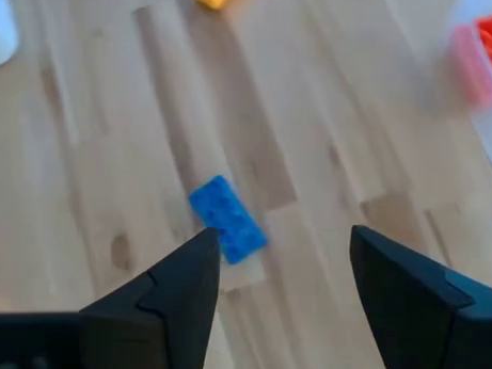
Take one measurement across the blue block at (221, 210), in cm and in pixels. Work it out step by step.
Real span ≈ 6.4 cm
Edges: (204, 185), (250, 254)
Span in pixels = √((250 - 204)² + (254 - 185)²) = 83 px
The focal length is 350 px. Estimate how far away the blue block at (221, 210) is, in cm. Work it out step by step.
Distance = focal length · real span / span in pixels = 350 · 6.4 / 83 = 27.0 cm
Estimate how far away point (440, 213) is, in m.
0.268
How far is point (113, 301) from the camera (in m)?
0.062
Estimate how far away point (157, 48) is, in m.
0.331
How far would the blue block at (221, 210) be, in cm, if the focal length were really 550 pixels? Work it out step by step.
Distance = focal length · real span / span in pixels = 550 · 6.4 / 83 = 42.4 cm
